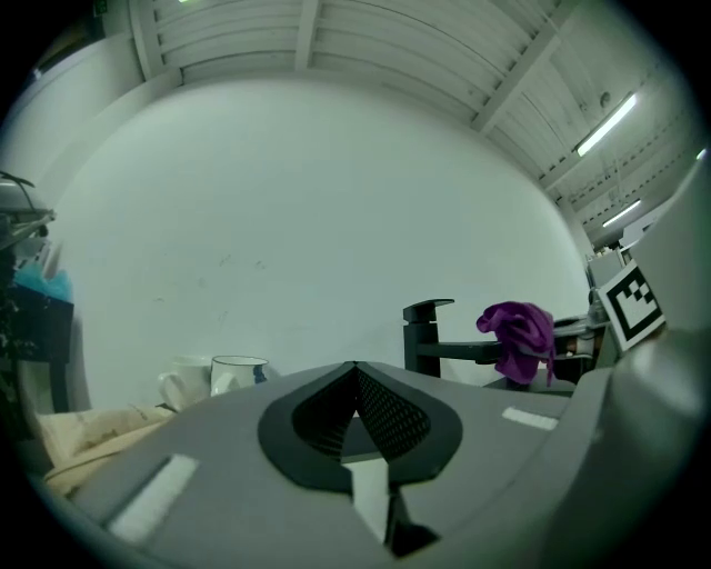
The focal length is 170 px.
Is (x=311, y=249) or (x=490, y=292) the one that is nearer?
(x=311, y=249)

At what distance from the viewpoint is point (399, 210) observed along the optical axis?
1.335ft

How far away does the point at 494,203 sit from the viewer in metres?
0.607

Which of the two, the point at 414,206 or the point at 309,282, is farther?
the point at 414,206

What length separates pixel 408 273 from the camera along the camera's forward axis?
35.0cm

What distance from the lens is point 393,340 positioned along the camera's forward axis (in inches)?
11.60

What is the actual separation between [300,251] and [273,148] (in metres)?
0.368

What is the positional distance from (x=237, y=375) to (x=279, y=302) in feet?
0.437

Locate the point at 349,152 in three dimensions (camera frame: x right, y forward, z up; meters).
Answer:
(-0.020, 0.445, 0.404)

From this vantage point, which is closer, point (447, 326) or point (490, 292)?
point (447, 326)

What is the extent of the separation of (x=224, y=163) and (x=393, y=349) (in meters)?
0.615

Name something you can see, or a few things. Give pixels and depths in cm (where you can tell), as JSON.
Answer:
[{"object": "cloth", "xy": [520, 338]}, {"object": "faucet", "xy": [428, 338], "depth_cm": 23.3}]

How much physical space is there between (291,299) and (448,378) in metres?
0.350

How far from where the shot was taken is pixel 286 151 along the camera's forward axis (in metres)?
0.387

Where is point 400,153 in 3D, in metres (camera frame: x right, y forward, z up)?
(0.165, 0.519, 0.476)

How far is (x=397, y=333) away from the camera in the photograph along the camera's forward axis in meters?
0.300

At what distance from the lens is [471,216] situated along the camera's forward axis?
1.636ft

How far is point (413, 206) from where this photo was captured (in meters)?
0.428
